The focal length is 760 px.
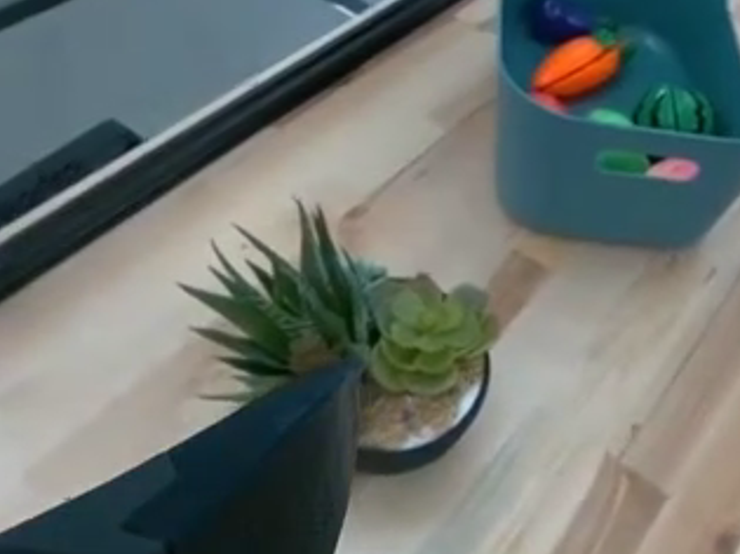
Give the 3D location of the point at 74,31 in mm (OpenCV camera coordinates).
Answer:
(-688, -581, 1902)

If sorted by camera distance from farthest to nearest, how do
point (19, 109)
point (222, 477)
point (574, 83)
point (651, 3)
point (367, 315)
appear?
point (19, 109)
point (651, 3)
point (574, 83)
point (367, 315)
point (222, 477)

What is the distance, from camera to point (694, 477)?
1.325 ft

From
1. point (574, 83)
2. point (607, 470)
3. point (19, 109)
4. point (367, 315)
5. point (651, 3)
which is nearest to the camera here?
point (367, 315)

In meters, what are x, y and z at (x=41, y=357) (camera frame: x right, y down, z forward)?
(-0.175, 0.044, 0.446)

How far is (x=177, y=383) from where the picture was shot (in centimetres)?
43.7

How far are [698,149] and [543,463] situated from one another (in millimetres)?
195

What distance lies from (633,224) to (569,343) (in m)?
0.090

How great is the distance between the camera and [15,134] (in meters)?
1.688

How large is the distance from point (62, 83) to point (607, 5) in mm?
1472

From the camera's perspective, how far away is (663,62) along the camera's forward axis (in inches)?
23.93

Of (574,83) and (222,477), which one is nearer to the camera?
(222,477)

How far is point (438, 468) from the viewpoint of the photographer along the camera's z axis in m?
0.407

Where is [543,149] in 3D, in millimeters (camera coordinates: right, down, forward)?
(100, -74, 428)

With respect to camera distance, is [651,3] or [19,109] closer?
[651,3]

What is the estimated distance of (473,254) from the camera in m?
0.494

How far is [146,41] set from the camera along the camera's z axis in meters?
1.891

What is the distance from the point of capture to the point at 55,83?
178.9 centimetres

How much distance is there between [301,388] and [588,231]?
419 mm

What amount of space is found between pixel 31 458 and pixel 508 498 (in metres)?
0.242

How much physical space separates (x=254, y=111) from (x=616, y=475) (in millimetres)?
341

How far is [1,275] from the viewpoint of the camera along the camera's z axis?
1.531 feet

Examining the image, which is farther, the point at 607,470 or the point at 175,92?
the point at 175,92
